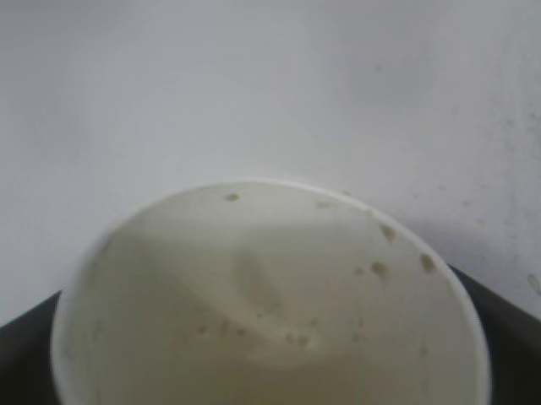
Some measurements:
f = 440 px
* **depth of the surface at (207, 159):** 14.9 cm
* **the surface at (101, 175) depth from viewpoint:** 15.3 cm
* **distant one of the surface at (171, 164), the surface at (475, 313):** The surface at (171, 164)
* **measured distance the surface at (77, 256) to the surface at (207, 159):** 6.6 cm
